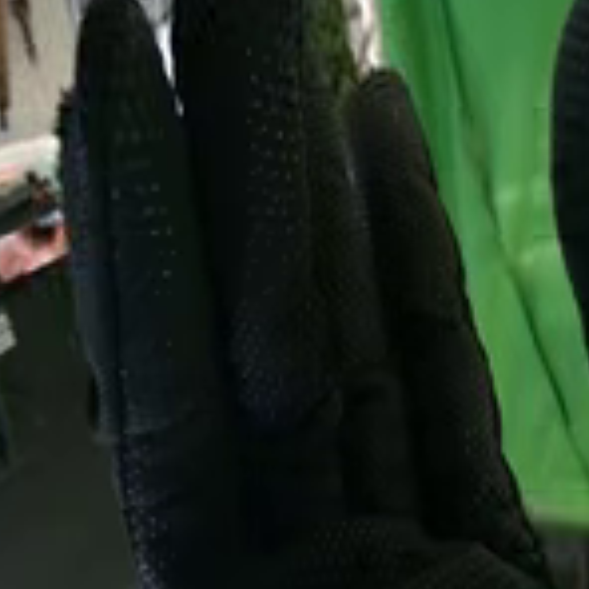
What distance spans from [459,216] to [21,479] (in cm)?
119.6

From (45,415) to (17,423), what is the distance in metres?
0.040

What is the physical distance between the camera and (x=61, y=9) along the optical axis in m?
2.261

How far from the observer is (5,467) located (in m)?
0.778

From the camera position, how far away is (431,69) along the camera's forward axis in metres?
1.374

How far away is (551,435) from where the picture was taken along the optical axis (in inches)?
53.37

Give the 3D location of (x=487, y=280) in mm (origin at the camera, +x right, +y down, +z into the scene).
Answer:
(626, -26, 1394)

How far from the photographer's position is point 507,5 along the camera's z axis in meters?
1.172

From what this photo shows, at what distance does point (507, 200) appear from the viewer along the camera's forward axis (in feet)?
4.246

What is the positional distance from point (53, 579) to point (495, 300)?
4.053 feet

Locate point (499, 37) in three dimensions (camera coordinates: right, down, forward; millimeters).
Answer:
(577, -407, 1203)

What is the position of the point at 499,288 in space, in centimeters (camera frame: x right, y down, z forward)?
(65.9, -1.1, 137.7)

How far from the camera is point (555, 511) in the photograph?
1.369 m

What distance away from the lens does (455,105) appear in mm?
1339

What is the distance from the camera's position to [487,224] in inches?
53.23
